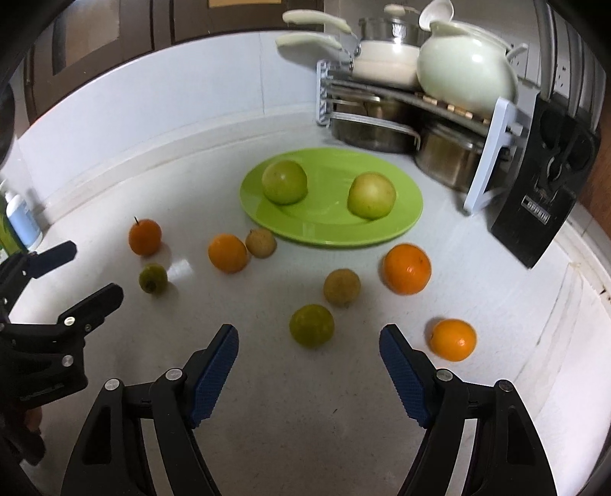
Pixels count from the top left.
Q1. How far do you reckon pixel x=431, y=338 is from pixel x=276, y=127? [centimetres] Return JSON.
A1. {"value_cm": 49.4}

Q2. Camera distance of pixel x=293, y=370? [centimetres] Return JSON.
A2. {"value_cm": 14.6}

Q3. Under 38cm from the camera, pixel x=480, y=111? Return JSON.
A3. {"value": true}

